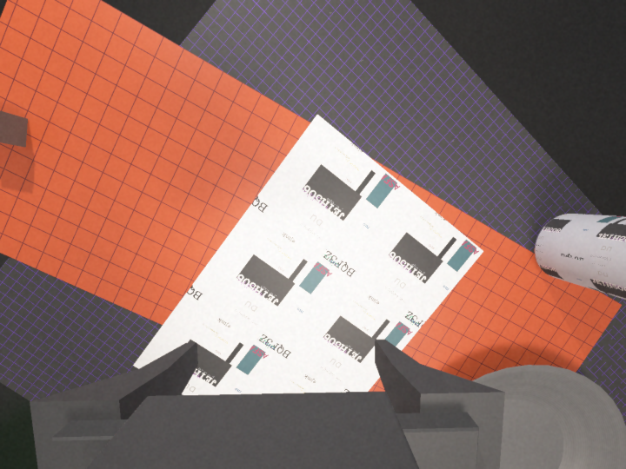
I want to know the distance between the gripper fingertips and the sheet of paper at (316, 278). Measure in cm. 14.0 cm
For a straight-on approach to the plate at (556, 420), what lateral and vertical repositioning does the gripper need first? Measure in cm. right by 28.6 cm, down by 17.1 cm
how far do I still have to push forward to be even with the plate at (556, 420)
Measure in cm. 15.2 cm
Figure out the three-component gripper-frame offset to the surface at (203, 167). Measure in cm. left by 8.3 cm, up by 10.1 cm, forward by 13.0 cm
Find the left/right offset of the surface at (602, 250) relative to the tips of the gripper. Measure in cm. right by 23.9 cm
